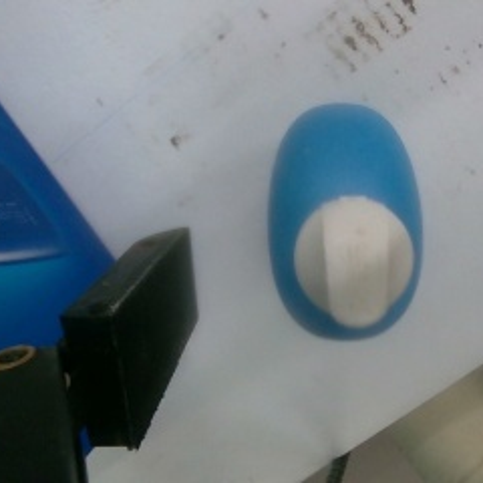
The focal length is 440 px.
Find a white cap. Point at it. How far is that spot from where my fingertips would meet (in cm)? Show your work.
Where the fingertips would meet: at (341, 270), depth: about 11.4 cm
White cap: at (353, 244), depth: about 11.2 cm
Ahead = object depth - fingertip depth = 11.2 - 11.4 = -0.2 cm
Right of the fingertips: about 0.3 cm
Down from the fingertips: about -0.7 cm
Straight-line distance = sqrt(ahead^2 + right^2 + down^2) = sqrt((-0.2)^2 + 0.3^2 + (-0.7)^2) = 0.8 cm
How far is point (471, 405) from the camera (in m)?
0.453
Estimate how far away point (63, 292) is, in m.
0.238
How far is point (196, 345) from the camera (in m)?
0.320
